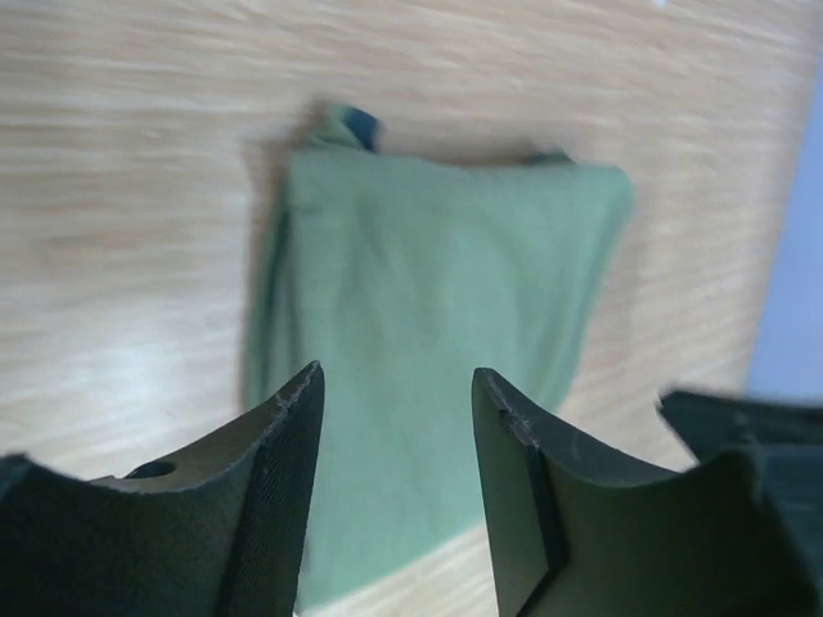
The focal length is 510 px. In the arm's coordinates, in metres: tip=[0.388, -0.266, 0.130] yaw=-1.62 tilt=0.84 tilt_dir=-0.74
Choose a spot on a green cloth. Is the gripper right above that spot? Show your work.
Green cloth: pixel (413, 273)
Where the gripper would land: (276, 304)
Gap right in the picture ~ 0.056 m
Gap up in the picture ~ 0.013 m
Picture right, in the arm's axes = (cos(yaw), sin(yaw)) = (cos(-1.62), sin(-1.62)) = (-0.049, -0.999)
Picture up, in the arm's axes = (-sin(yaw), cos(yaw)) = (0.999, -0.049)
Move = gap right * picture right + gap up * picture up = 0.056 * (-0.049, -0.999) + 0.013 * (0.999, -0.049) = (0.010, -0.057) m
New position = tip + move = (0.388, -0.266) + (0.010, -0.057) = (0.398, -0.323) m
Distance to move = sqrt(0.010**2 + (-0.057)**2) = 0.058 m
Lined up (within 0.02 m)? 0.058 >= 0.02, so no
